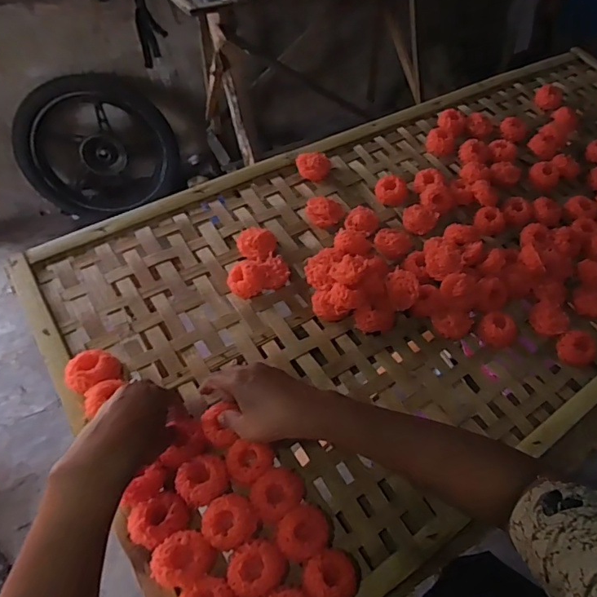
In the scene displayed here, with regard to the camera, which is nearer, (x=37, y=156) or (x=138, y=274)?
(x=138, y=274)

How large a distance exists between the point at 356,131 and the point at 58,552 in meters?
0.731

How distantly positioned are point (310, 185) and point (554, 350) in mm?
467

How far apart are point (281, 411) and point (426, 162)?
1.796 ft

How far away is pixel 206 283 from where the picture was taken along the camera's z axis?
67.2 centimetres

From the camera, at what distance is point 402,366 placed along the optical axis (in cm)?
56.5

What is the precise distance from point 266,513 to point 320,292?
10.95 inches

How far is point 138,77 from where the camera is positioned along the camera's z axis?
1962mm

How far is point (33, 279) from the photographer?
2.264 ft

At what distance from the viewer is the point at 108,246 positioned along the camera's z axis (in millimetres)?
726

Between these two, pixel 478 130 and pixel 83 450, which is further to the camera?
pixel 478 130

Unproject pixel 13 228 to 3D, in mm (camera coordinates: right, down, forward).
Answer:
(-1137, -285, 2195)

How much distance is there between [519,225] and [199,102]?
6.103ft

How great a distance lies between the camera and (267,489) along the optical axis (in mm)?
466

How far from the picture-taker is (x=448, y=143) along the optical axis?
790mm

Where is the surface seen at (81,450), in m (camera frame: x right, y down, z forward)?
(-0.163, 0.120, 0.398)

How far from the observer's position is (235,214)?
74.5 centimetres

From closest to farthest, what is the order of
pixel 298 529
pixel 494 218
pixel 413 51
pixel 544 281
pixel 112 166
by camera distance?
pixel 298 529
pixel 544 281
pixel 494 218
pixel 413 51
pixel 112 166

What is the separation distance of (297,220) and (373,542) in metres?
0.474

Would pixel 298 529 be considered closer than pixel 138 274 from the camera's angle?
Yes

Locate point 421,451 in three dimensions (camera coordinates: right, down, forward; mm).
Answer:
(112, 138, 395)

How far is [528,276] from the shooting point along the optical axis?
60.3cm

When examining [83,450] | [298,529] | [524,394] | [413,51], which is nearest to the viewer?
[83,450]
